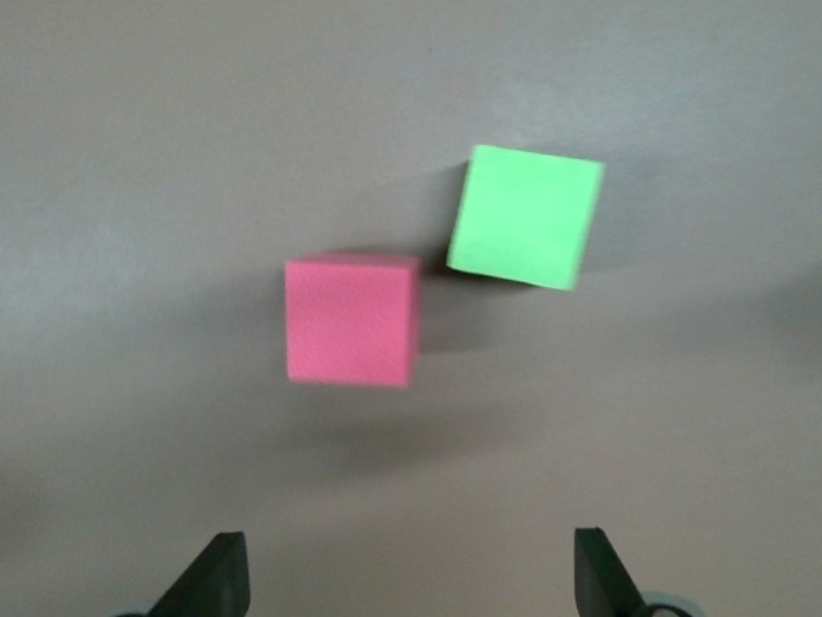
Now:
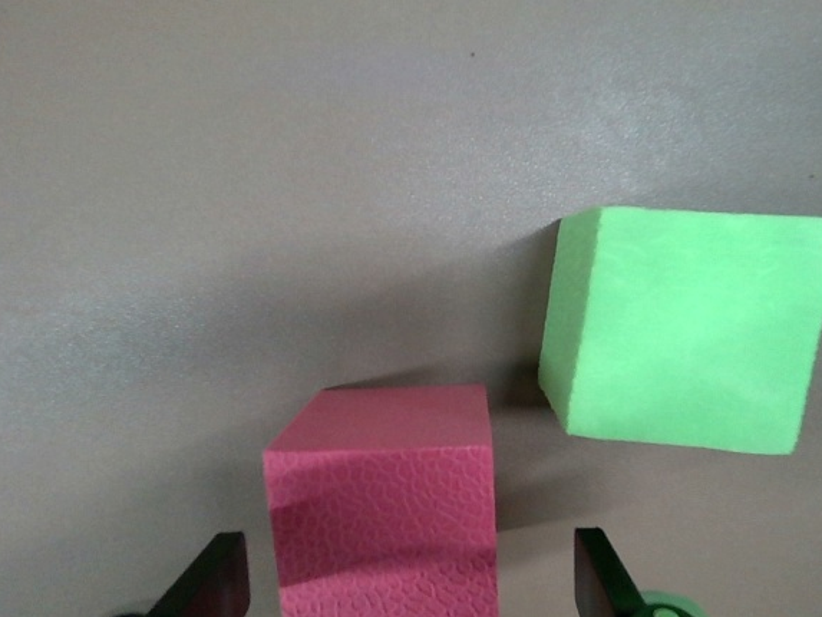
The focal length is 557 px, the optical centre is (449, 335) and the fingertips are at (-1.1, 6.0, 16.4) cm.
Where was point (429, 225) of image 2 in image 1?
[394, 154]
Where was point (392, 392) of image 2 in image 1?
[364, 253]
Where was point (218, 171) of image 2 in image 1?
[268, 107]
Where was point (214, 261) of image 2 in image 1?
[261, 163]
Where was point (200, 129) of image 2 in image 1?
[258, 79]
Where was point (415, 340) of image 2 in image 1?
[382, 224]
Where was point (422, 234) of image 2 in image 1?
[390, 159]
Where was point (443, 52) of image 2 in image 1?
[413, 46]
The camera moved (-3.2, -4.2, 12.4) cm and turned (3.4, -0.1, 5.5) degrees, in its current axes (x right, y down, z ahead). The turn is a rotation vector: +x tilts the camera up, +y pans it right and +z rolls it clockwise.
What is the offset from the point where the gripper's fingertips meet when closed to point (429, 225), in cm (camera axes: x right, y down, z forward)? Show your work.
Same point in image 1: (394, 154)
Lens distortion: small
Corrected for the turn = (394, 154) rotated by (-3.4, 0.1, -5.5) degrees = (381, 196)
Disparity in x = 381 - 429 = -48 px
Pixels from centre = 381 - 449 = -68 px
Depth = (focal length * move right - pixels from centre * move ahead) / disparity = (557 * (-3.2) - (-68) * 12.4) / (-48) = (-1782.4 - (-843.2)) / (-48) = -939.2 / (-48) = 19.6 cm
Right of the camera = (x - centre x) * depth / focal length = (429 - 449) * 19.6 / 557 = -0.7 cm
Down from the camera = (y - centre y) * depth / focal length = (225 - 335) * 19.6 / 557 = -3.9 cm
From the fingertips = (right, down, depth) - fingertips = (-0.7, -3.9, 19.6) - (-1.1, 6.0, 16.4) = (0.4, -9.9, 3.2) cm
Between the fingers? no
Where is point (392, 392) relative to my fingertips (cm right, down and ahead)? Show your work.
Same point in image 1: (364, 253)
Lens distortion: small
Corrected for the turn = (364, 253) rotated by (-3.4, 0.1, -5.5) degrees = (360, 295)
Disparity in y = 295 - 392 = -97 px
Pixels from centre = 295 - 335 = -40 px
Depth = (focal length * move down - pixels from centre * move ahead) / disparity = (557 * (-4.2) - (-40) * 12.4) / (-97) = (-2339.4 - (-496)) / (-97) = -1843.4 / (-97) = 19.0 cm
Right of the camera = (x - centre x) * depth / focal length = (392 - 449) * 19.0 / 557 = -1.9 cm
Down from the camera = (y - centre y) * depth / focal length = (392 - 335) * 19.0 / 557 = 1.9 cm
From the fingertips = (right, down, depth) - fingertips = (-1.9, 1.9, 19.0) - (-1.1, 6.0, 16.4) = (-0.8, -4.1, 2.6) cm
Between the fingers? no
